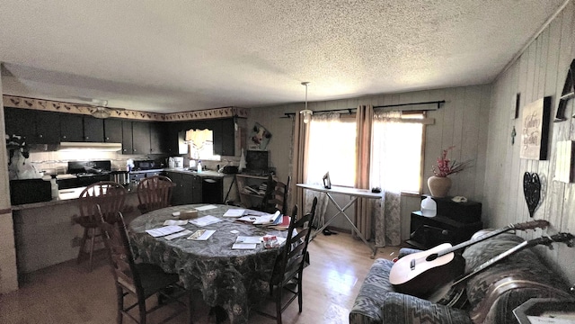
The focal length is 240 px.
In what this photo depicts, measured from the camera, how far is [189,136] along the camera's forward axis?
20.0 ft

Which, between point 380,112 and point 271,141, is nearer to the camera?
point 380,112

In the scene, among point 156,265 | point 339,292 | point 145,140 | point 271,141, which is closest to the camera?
point 156,265

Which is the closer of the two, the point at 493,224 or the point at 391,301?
the point at 391,301

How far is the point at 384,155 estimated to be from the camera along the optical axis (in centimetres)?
352

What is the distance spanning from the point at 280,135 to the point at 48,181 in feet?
10.9

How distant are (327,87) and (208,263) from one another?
248 centimetres

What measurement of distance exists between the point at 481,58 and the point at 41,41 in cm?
352

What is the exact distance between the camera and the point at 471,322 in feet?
3.87

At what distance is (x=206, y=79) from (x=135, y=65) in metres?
0.71

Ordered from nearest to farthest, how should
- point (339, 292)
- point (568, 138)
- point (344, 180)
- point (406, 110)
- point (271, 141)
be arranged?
point (568, 138) → point (339, 292) → point (406, 110) → point (344, 180) → point (271, 141)

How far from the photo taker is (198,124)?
559 centimetres

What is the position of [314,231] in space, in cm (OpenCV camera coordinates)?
(46, 120, 411)

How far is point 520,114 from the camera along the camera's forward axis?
1.82 meters

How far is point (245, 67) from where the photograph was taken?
7.61 ft

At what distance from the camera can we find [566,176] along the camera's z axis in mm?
1106

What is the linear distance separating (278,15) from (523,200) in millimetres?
2058

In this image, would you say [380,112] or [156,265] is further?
[380,112]

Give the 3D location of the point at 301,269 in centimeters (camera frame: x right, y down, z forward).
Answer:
(12, 94, 208)

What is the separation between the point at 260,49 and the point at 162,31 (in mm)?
693

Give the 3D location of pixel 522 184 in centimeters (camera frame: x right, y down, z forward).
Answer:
(167, 16, 169)

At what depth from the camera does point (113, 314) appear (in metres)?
2.00

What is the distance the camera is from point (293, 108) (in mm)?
4488
